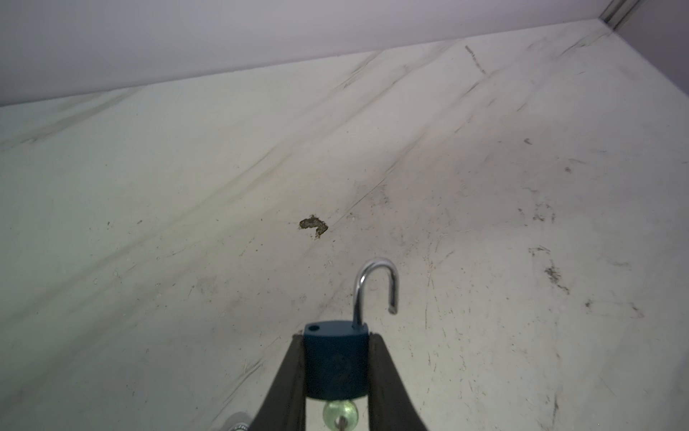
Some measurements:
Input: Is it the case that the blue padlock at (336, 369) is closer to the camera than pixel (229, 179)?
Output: Yes.
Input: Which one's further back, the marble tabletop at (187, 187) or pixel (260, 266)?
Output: The marble tabletop at (187, 187).
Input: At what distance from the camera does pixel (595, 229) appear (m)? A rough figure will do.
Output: 0.27 meters.
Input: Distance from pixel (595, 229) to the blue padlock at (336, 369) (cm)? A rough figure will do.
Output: 35 centimeters.
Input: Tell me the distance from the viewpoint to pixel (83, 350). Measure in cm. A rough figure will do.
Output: 22 centimeters.
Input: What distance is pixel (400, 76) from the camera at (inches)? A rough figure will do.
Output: 15 inches.
